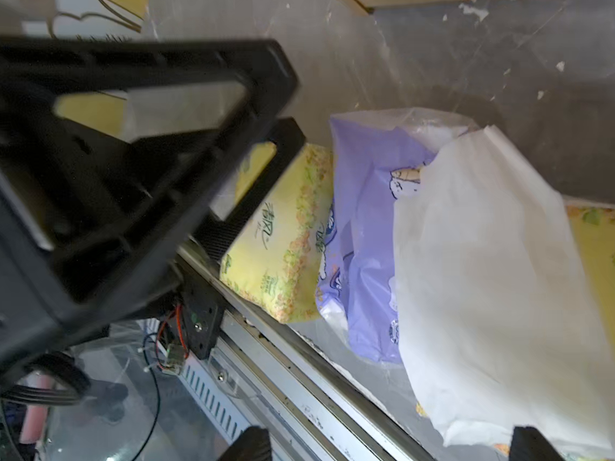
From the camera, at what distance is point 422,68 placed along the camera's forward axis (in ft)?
0.853

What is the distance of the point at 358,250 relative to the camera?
0.220 metres

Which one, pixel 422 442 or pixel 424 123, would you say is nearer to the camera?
pixel 424 123

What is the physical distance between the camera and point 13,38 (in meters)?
0.101

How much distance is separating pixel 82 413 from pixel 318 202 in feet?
2.020

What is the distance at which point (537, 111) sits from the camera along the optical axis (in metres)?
0.200

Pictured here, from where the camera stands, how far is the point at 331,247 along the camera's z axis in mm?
252

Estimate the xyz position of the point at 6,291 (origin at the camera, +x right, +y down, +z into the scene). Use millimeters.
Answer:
(-70, 14, 105)

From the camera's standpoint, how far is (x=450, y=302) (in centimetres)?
13.8

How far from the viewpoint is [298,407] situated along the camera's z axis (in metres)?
0.324

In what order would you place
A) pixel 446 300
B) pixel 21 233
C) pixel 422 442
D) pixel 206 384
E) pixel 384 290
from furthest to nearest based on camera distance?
pixel 206 384
pixel 422 442
pixel 384 290
pixel 446 300
pixel 21 233

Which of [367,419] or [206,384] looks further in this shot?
[206,384]

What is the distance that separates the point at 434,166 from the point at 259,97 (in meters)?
0.072

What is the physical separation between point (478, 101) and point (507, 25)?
0.154ft

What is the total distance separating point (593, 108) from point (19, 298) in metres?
0.253

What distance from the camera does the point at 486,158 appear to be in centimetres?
13.0

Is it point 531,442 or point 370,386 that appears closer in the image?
point 531,442

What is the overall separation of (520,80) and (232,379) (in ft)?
1.146

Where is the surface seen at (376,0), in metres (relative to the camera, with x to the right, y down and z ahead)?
(0.055, -0.164, 0.276)

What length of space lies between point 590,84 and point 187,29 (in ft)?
1.551

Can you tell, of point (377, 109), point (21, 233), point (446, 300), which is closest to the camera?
point (21, 233)

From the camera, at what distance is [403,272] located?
0.505 ft

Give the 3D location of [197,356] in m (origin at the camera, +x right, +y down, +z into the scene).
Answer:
(-0.110, 0.124, 0.414)
